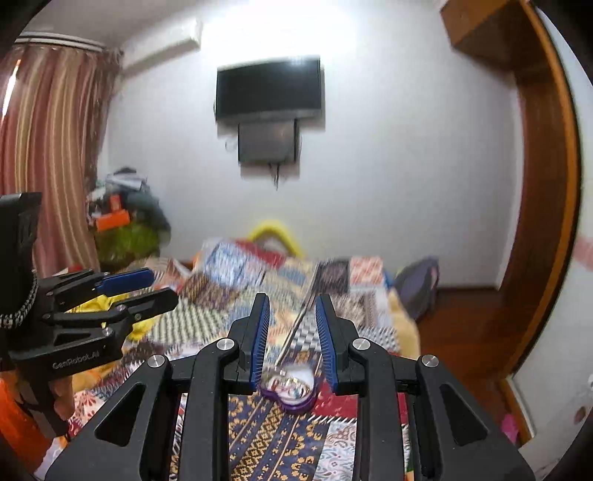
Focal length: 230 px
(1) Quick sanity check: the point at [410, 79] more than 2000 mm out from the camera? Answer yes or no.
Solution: no
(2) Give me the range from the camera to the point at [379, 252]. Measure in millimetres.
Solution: 1563
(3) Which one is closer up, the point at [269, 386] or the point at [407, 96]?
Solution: point at [269, 386]
